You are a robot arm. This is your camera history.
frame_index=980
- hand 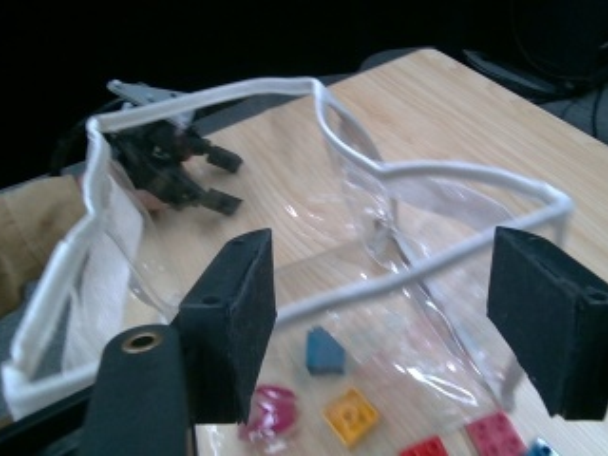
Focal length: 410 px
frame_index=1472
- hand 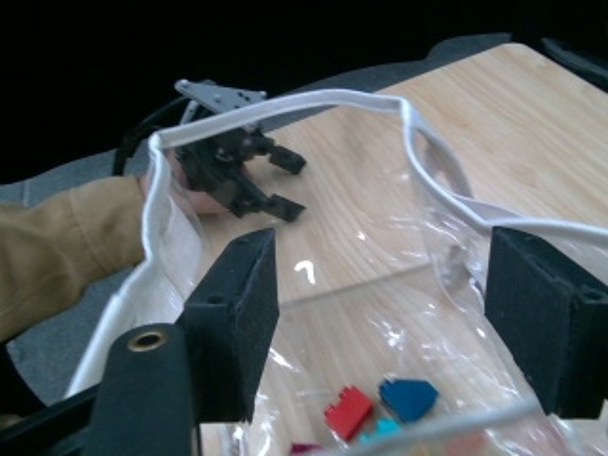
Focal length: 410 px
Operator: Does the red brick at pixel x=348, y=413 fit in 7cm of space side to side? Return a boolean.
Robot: True
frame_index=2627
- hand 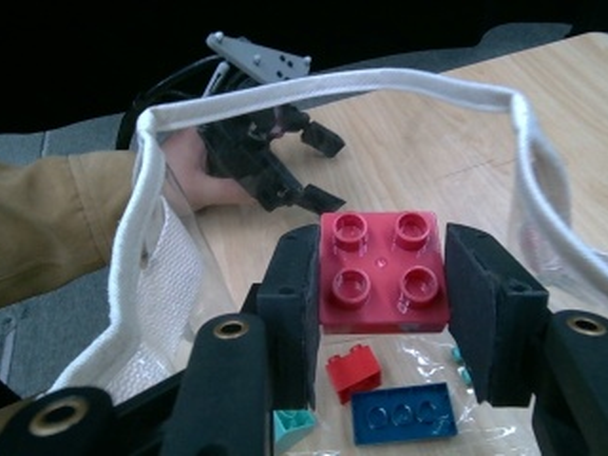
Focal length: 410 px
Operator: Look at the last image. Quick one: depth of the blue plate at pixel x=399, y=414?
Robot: The camera is 26.2cm from the blue plate at pixel x=399, y=414.
